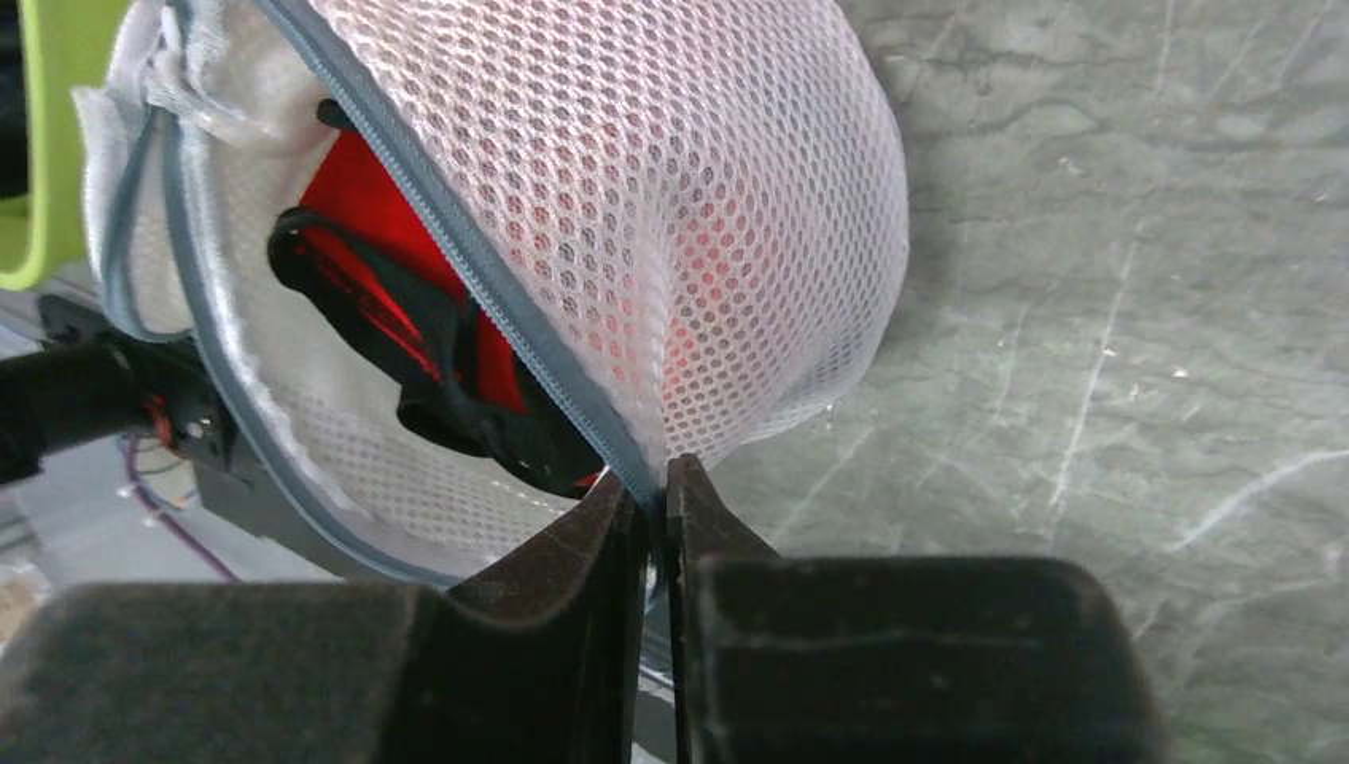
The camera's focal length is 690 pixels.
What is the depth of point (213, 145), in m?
0.179
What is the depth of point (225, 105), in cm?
17.0
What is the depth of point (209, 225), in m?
0.188
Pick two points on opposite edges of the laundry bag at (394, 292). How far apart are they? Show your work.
Real span ≈ 22.6 cm
Edges: (102, 292), (898, 292)
Span in the image = 898 - 102 = 796 px
